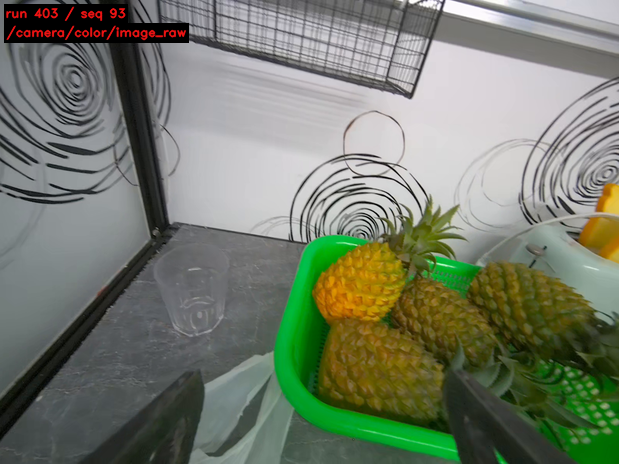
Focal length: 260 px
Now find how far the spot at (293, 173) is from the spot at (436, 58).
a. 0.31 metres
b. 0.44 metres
a. 0.31 metres
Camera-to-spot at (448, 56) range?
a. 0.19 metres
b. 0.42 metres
b. 0.42 metres
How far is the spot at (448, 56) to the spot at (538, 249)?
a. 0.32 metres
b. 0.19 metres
a. 0.32 metres
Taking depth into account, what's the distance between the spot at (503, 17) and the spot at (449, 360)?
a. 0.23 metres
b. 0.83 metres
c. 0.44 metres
c. 0.44 metres
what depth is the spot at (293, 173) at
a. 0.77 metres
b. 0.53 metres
b. 0.53 metres
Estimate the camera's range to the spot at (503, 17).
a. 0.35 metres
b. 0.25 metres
a. 0.35 metres
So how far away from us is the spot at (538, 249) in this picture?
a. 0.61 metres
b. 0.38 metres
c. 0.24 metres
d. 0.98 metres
b. 0.38 metres
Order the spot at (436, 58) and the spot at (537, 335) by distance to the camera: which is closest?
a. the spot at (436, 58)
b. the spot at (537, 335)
b. the spot at (537, 335)
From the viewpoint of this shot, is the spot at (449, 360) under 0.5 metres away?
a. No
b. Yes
b. Yes
